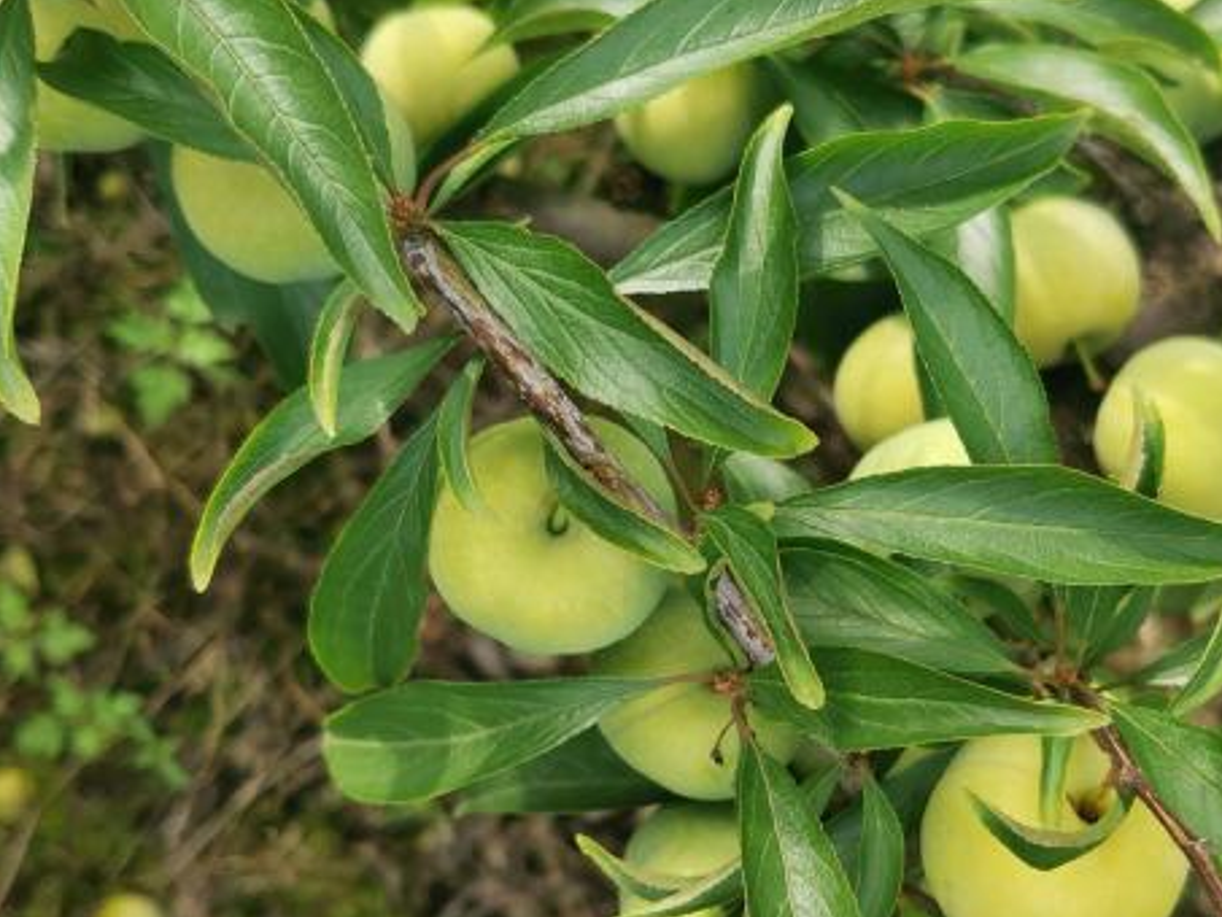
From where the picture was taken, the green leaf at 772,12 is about 37 centimetres away.
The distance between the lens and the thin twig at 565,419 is 39 centimetres.
